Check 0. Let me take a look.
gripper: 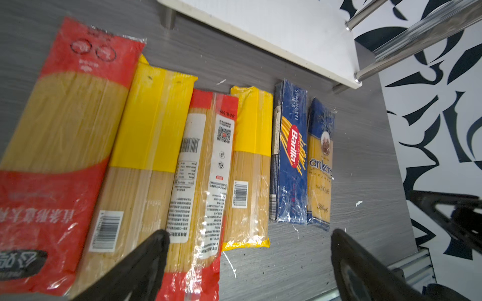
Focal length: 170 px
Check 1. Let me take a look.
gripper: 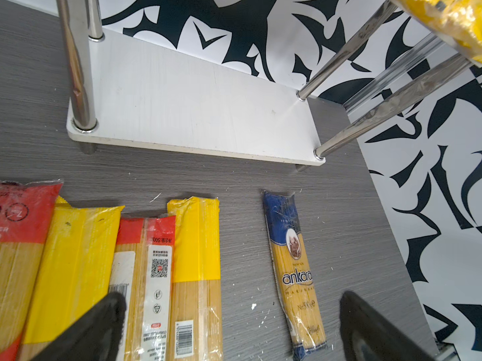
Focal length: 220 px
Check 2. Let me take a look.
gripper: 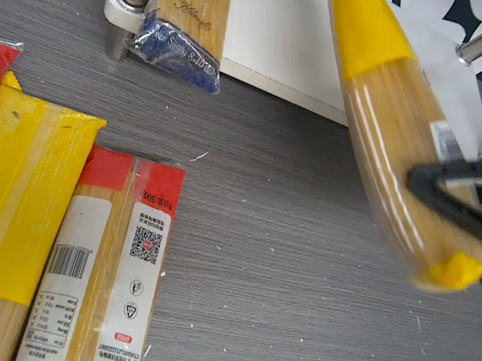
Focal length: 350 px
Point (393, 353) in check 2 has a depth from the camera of forty centimetres.
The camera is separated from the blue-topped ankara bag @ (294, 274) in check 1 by forty-one centimetres.
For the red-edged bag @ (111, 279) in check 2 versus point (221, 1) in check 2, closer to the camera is the red-edged bag @ (111, 279) in check 2.
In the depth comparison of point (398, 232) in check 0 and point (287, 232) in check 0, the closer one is point (287, 232) in check 0.
